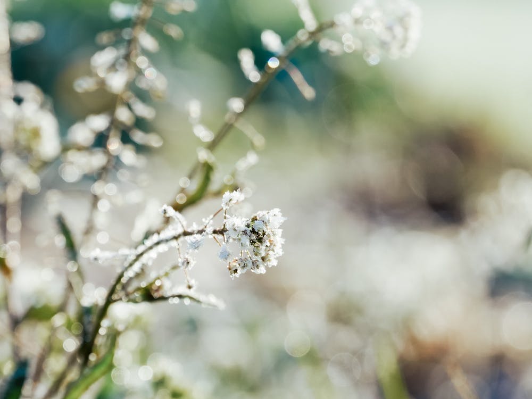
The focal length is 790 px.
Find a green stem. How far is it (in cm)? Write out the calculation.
Pixel: (255, 96)
Edge pixels: (172, 206), (328, 21)
Span in pixels = √((328 − 172)² + (206 − 21)²) = 242 px
Actual span ≈ 4.8 cm
Distance from the camera = focal length × actual span ÷ span in pixels = 790 × 4.8 ÷ 242 = 15.7 cm
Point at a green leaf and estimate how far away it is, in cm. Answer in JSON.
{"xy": [67, 238], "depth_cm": 15.6}
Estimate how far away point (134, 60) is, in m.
0.16
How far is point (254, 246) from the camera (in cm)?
12.1
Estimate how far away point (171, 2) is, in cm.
15.8
